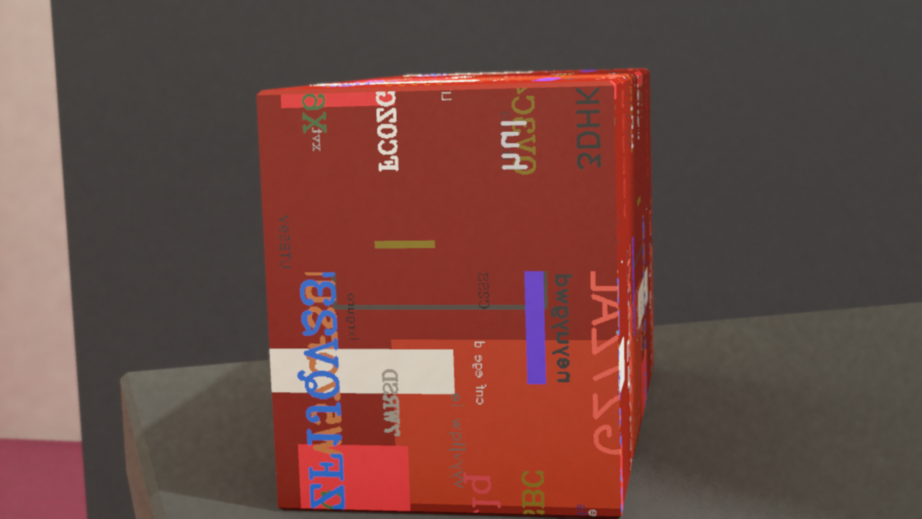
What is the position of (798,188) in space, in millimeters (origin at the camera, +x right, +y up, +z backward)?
(161, 34, -689)

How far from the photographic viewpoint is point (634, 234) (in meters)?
0.304

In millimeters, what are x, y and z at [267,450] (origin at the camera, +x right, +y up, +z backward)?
(-42, -41, -314)

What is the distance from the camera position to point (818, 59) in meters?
0.684

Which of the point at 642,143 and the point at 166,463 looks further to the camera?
the point at 642,143

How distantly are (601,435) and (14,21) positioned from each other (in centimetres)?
302.3

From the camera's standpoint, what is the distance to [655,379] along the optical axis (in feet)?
1.210

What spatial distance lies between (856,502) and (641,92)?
11.0 centimetres

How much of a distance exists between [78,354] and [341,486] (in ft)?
1.200

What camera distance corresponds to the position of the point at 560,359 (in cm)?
25.7

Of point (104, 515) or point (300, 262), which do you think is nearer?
point (300, 262)

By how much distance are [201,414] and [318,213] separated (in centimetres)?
10.4

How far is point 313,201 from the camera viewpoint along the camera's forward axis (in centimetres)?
26.1

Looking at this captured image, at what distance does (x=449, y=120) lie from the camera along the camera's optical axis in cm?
25.5

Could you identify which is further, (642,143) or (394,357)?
(642,143)

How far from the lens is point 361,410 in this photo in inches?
10.45

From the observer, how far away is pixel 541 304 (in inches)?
10.10
